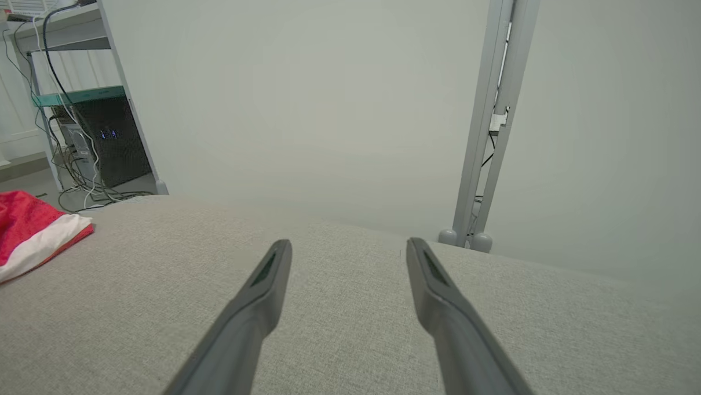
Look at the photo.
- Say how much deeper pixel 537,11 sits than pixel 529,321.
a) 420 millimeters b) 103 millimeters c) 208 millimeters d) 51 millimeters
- c
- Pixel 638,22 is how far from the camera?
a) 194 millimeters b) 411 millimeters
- b
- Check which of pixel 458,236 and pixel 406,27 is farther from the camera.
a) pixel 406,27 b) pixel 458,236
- b
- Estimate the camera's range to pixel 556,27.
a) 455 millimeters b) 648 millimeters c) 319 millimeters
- a
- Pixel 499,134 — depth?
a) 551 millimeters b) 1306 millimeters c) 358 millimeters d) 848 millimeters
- a
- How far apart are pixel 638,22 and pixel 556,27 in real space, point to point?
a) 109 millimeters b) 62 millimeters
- a
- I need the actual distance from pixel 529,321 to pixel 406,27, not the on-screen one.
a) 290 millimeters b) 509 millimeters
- b
